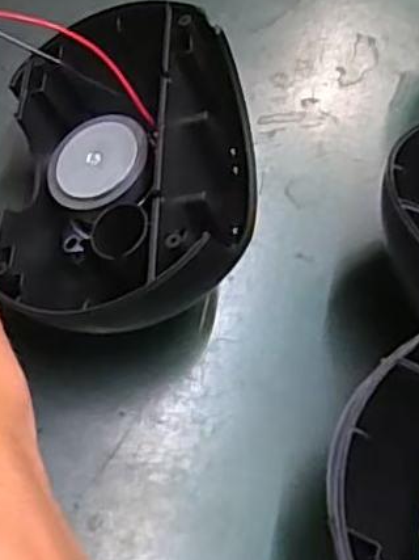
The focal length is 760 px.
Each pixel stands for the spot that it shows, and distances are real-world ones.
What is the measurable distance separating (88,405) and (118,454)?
0.070ft

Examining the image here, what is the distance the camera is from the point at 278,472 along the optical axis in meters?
0.30

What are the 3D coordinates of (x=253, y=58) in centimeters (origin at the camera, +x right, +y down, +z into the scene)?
(2.2, -11.2, 37.7)

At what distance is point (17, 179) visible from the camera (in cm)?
33.4

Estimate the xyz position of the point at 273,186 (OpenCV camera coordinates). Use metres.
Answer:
(0.028, -0.043, 0.350)

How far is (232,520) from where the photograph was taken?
0.29m

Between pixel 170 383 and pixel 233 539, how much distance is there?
0.06m

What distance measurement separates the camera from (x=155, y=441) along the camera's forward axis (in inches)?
11.65

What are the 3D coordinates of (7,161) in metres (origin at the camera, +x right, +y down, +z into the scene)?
(-0.092, -0.053, 0.336)

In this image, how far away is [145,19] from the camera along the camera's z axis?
0.954ft

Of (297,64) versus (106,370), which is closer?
(106,370)

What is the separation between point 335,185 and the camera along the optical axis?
0.35m

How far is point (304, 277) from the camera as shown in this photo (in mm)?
335

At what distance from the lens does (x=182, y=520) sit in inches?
11.33

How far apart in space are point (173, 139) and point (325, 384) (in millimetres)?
114

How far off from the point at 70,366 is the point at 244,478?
3.05 inches

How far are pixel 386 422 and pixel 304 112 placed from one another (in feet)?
0.50

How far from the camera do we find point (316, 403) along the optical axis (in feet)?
1.03

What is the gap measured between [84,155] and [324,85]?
0.14 metres

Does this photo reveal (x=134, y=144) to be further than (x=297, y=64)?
No
